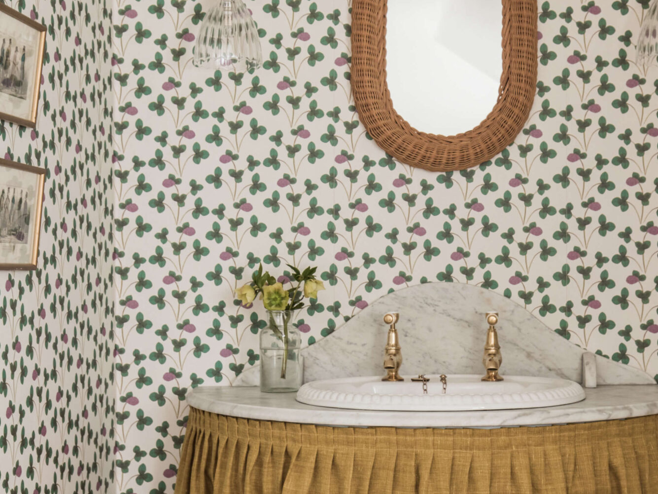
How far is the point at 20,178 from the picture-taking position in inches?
90.8

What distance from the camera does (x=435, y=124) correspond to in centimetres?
280

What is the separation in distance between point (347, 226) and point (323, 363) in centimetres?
45

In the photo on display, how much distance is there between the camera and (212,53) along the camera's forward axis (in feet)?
8.64

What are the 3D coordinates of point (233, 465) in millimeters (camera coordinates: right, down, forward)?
(-242, 570, 2354)

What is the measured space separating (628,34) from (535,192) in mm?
593

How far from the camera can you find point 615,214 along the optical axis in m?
2.72

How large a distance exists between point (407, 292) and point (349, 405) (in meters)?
0.65

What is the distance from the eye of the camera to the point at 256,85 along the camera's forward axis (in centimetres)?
290

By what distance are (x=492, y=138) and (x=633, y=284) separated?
0.65 m

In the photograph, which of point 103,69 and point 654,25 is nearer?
point 654,25

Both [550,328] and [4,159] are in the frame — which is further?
[550,328]

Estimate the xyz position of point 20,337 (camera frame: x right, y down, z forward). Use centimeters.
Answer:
(-77, 23, 234)

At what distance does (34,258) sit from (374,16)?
1.26 meters

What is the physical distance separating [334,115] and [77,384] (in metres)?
1.13

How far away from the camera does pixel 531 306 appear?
2765 mm

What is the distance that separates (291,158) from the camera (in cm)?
289

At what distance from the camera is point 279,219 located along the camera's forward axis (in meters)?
2.89

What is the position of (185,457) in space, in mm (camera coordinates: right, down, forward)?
(-390, 582, 2517)

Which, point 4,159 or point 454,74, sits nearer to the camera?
point 4,159

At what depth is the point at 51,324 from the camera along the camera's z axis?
2.52 meters
